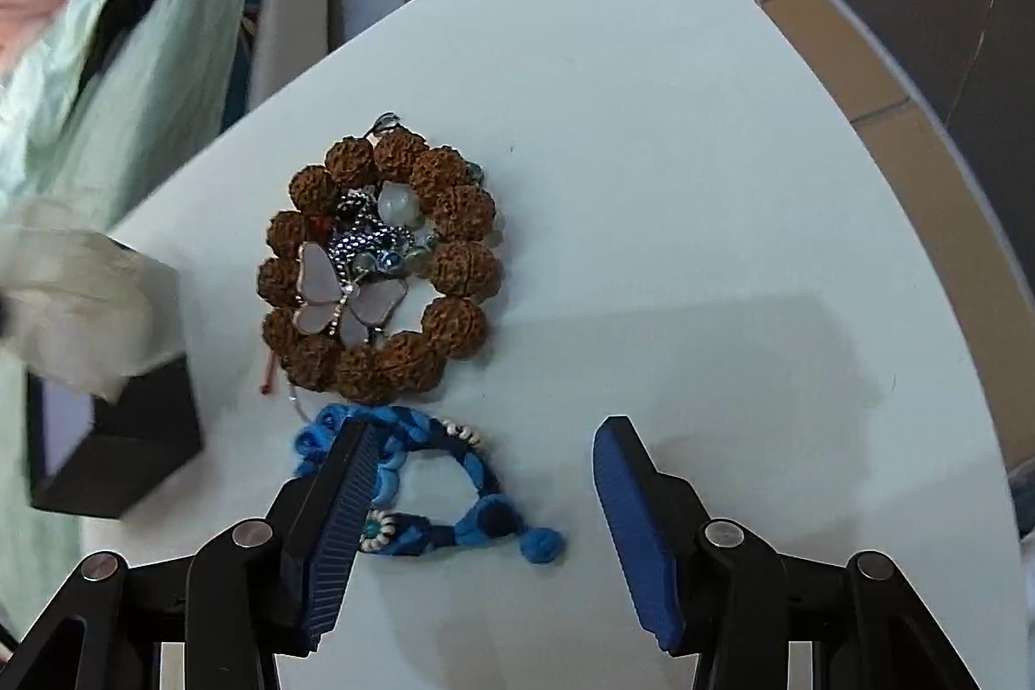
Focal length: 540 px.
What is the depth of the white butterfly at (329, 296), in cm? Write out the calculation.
Physical size ≈ 3.3 cm
Endpoints: (298, 283), (385, 321)
Size in pixels = √((385 - 298)² + (321 - 283)²) = 95 px
Distance from the camera = focal length × physical size / size in pixels = 540 × 3.3 / 95 = 18.8 cm
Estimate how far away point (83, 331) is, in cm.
16.1
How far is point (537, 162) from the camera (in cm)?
17.5
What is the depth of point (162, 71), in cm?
48.6
